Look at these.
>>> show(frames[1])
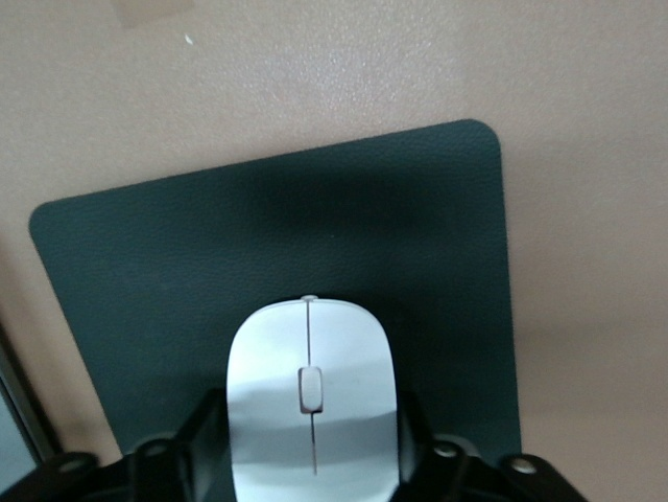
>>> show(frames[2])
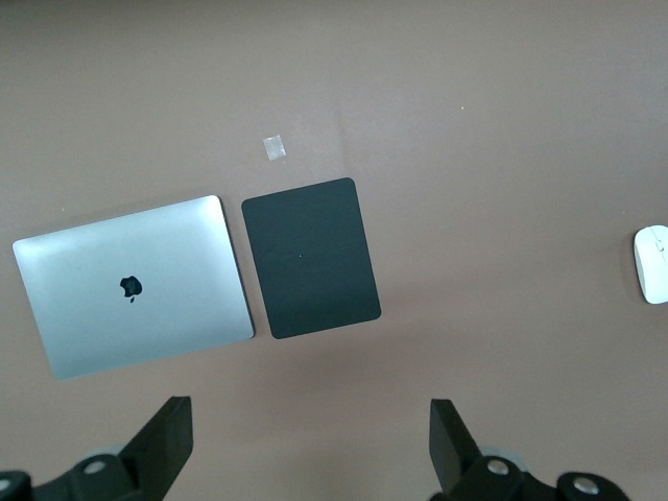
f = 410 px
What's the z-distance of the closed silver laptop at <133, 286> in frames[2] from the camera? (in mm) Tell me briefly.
576 millimeters.
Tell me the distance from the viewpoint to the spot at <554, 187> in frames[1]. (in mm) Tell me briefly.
133 millimeters from the camera.
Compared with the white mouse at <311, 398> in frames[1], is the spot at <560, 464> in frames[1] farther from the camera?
Yes
